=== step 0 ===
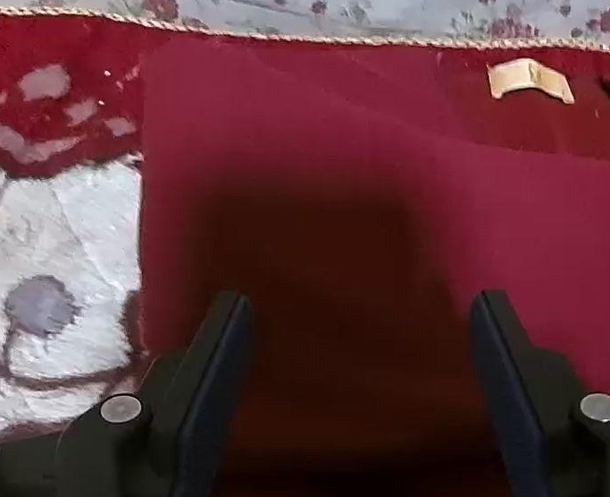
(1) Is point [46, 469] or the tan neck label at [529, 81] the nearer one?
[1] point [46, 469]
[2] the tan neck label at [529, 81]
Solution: [1]
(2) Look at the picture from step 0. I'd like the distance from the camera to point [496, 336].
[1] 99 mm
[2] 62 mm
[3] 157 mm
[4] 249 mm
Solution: [1]
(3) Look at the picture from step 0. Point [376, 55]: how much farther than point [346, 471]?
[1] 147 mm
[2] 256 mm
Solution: [1]
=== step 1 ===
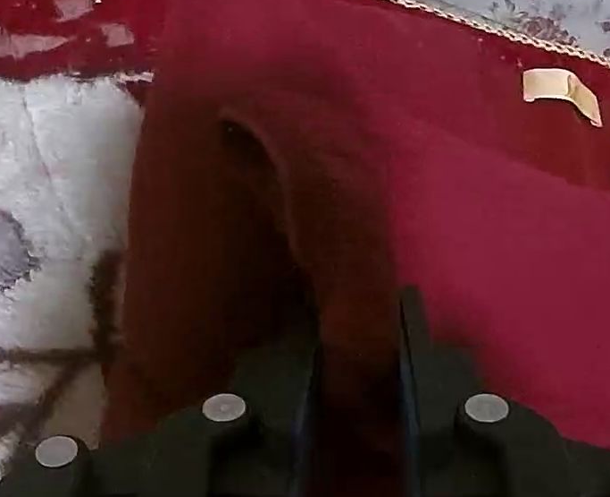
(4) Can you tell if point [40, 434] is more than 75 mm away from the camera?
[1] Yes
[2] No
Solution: [1]
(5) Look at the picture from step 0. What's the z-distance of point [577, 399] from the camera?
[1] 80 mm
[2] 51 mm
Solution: [1]
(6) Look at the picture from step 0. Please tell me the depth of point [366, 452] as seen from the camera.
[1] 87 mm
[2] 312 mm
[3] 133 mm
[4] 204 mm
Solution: [3]
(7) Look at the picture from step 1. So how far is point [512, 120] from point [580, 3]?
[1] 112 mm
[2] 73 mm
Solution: [1]
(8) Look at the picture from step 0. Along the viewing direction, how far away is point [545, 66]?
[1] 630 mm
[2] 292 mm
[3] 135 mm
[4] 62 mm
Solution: [2]
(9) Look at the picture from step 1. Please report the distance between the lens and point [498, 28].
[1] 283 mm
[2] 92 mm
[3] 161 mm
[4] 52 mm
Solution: [1]
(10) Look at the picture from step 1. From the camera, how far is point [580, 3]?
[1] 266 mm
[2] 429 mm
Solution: [1]
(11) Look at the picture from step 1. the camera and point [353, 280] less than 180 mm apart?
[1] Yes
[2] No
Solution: [1]
